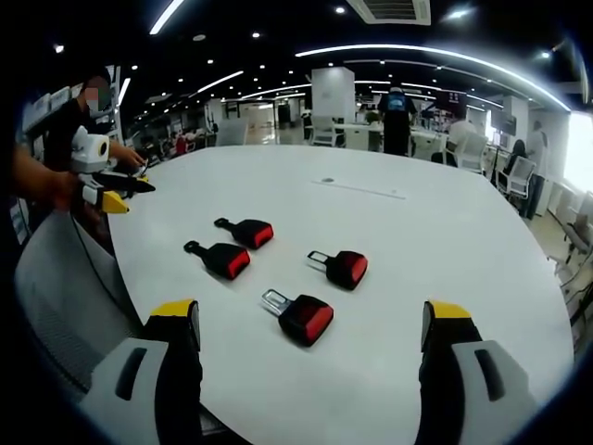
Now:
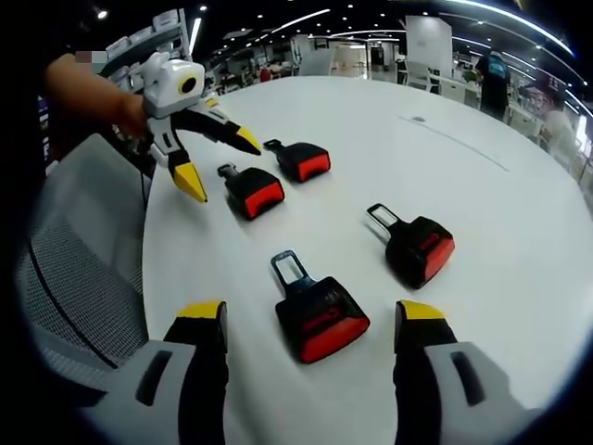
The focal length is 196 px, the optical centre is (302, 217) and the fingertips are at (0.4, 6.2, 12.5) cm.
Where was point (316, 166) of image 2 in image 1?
[265, 236]
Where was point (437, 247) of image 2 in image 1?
[357, 264]
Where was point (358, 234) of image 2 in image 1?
[305, 271]
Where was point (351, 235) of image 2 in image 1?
[301, 273]
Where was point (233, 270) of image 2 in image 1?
[234, 313]
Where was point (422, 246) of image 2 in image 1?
[348, 265]
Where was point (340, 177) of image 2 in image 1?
[282, 238]
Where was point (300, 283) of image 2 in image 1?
[285, 303]
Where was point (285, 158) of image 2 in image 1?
[240, 232]
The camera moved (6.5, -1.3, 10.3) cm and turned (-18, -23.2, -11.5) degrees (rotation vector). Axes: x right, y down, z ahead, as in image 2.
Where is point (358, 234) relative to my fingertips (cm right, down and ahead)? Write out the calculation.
Match in image 1: (305, 271)
Lens distortion: too large to triangulate
Depth: about 19.3 cm
Right of the camera = (x - centre x) * depth / focal length = (358 - 302) * 19.3 / 196 = 5.5 cm
Down from the camera = (y - centre y) * depth / focal length = (234 - 217) * 19.3 / 196 = 1.7 cm
From the fingertips = (right, down, depth) - fingertips = (5.5, 1.7, 19.3) - (0.4, 6.2, 12.5) = (5.1, -4.5, 6.8) cm
Between the fingers? no
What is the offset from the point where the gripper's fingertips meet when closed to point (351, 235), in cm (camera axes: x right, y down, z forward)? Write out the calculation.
Match in image 1: (301, 273)
Lens distortion: too large to triangulate
Depth: about 19.3 cm
Right of the camera = (x - centre x) * depth / focal length = (351 - 302) * 19.3 / 196 = 4.8 cm
Down from the camera = (y - centre y) * depth / focal length = (235 - 217) * 19.3 / 196 = 1.8 cm
From the fingertips = (right, down, depth) - fingertips = (4.8, 1.8, 19.3) - (0.4, 6.2, 12.5) = (4.4, -4.4, 6.8) cm
Between the fingers? no
